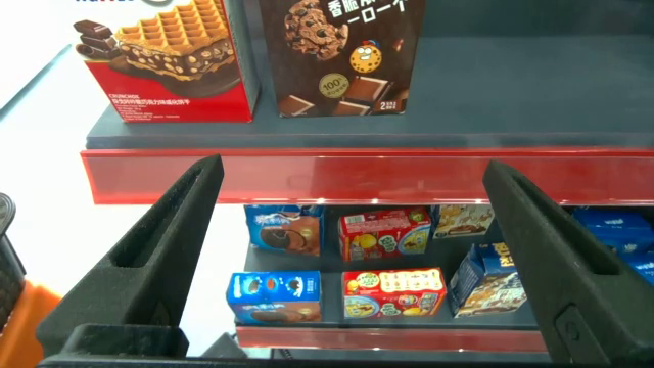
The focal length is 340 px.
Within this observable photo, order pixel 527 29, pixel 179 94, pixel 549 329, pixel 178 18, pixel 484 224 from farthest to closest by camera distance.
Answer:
pixel 484 224, pixel 527 29, pixel 179 94, pixel 178 18, pixel 549 329

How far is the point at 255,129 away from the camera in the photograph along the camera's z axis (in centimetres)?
23.2

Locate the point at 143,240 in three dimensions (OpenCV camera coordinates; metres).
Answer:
(-0.048, 0.014, 0.088)

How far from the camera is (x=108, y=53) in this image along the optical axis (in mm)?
198

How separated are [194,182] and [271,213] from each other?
44.1cm

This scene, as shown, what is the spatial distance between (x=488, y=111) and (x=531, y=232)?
0.166m

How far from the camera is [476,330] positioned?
1.684ft

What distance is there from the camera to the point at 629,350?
0.212 ft

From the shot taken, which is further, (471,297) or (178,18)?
(471,297)

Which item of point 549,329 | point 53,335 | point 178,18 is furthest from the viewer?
point 178,18

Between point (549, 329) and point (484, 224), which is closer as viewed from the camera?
point (549, 329)

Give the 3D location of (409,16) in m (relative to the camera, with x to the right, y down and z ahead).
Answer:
(0.046, -0.095, 0.185)

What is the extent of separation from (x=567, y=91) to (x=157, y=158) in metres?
0.302

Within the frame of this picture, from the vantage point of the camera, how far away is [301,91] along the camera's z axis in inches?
8.73

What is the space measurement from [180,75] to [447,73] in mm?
199

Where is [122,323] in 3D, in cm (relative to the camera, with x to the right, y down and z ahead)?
(-4.1, 2.7, 6.7)

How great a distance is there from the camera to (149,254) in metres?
0.085

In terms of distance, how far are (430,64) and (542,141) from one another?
107mm

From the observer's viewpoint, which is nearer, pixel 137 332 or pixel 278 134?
pixel 137 332

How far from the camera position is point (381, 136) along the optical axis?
225 millimetres

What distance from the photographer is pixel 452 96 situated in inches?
9.82

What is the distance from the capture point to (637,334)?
0.065m

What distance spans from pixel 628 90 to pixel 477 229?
38.5cm
